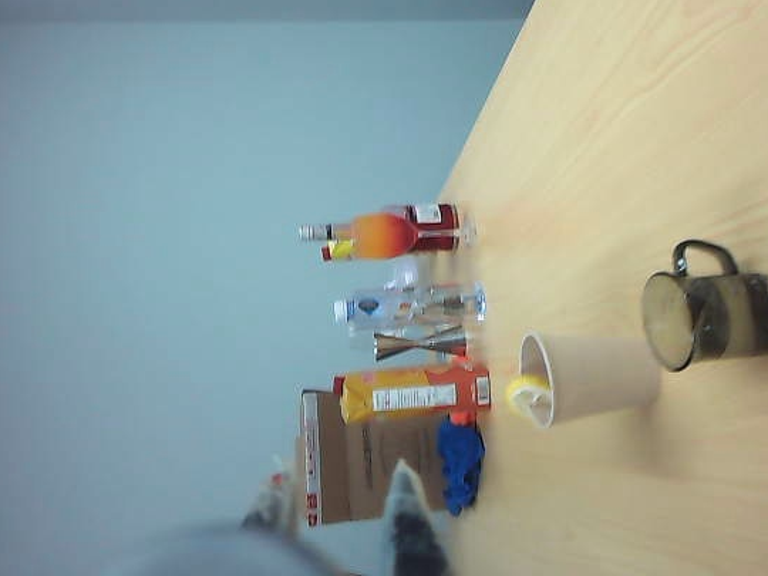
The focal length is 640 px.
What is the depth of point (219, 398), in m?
1.970
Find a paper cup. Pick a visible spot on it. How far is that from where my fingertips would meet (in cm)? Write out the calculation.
Where the fingertips would meet: pixel (343, 484), depth ≈ 9.6 cm
Paper cup: pixel (596, 376), depth ≈ 49.7 cm
Ahead = object depth - fingertip depth = 49.7 - 9.6 = 40.1 cm
Right of the fingertips ≈ 15.7 cm
Down from the fingertips ≈ 7.3 cm
Straight-line distance = √(ahead² + right² + down²) = √(40.1² + 15.7² + 7.3²) = 43.7 cm
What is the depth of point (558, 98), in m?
0.687
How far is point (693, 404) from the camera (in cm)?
46.9
